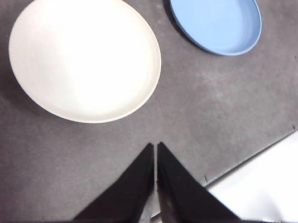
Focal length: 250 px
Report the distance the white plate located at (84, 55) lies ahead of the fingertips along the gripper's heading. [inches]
10.1 in
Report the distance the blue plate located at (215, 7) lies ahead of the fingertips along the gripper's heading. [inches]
16.5 in
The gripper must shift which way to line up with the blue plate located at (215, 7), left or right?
right
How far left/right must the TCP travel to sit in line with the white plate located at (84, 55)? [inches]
left by 4.2 in
